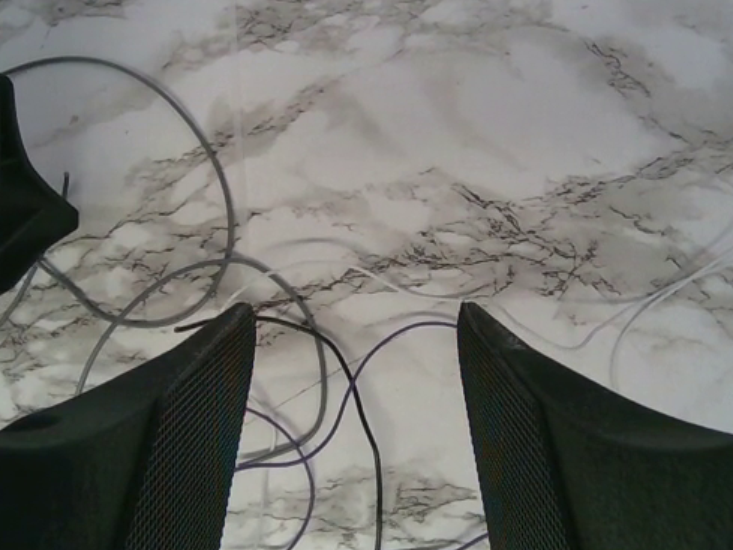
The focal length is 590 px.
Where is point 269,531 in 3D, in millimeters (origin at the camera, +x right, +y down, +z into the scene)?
(-50, 131, 306)

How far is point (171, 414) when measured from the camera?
0.284 ft

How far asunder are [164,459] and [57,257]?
286 mm

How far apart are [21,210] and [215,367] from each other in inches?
7.63

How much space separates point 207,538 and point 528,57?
11.13 inches

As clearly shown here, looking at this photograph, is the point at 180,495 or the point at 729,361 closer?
the point at 180,495

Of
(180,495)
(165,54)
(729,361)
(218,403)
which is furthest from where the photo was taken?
(165,54)

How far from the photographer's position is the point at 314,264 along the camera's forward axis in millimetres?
312

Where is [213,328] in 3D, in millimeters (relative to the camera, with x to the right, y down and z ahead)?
(-31, 11, 121)

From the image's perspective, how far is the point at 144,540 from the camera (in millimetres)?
77

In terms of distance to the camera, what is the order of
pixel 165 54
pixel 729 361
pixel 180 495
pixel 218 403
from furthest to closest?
pixel 165 54 → pixel 729 361 → pixel 218 403 → pixel 180 495

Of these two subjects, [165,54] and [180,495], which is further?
[165,54]

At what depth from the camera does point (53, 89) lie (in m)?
0.334

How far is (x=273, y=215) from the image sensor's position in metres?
0.316

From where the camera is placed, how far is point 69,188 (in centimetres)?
32.9

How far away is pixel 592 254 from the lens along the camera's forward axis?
0.979 feet

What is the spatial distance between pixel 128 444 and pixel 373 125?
0.868ft

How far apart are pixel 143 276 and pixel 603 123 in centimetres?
25.9

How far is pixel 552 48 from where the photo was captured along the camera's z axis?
30.6 cm

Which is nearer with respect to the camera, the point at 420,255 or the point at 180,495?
the point at 180,495

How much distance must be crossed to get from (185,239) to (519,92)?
19.6 centimetres

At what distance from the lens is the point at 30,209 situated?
25.8 centimetres

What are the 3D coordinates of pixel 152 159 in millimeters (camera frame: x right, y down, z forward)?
(-120, -65, 325)
